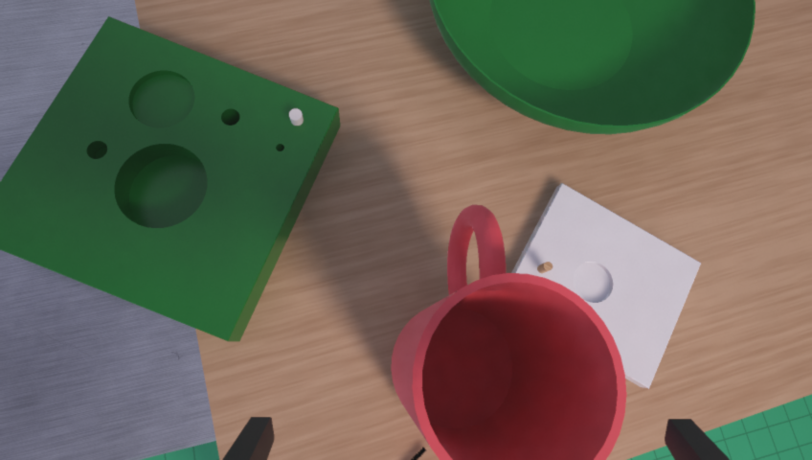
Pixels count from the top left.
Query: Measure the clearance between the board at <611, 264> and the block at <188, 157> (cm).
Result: ~12.3 cm
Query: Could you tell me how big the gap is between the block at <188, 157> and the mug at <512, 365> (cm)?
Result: ~7.8 cm
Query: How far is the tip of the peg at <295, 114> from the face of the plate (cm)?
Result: ~0.7 cm
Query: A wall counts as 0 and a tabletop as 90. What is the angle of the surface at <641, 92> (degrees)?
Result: ~60°
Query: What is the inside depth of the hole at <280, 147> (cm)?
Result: ~0.8 cm
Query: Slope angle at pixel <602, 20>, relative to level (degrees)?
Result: ~0°
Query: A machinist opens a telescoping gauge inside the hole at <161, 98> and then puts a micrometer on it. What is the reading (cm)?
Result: ~3.4 cm
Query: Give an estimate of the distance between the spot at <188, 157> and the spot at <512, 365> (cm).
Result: ~21.3 cm
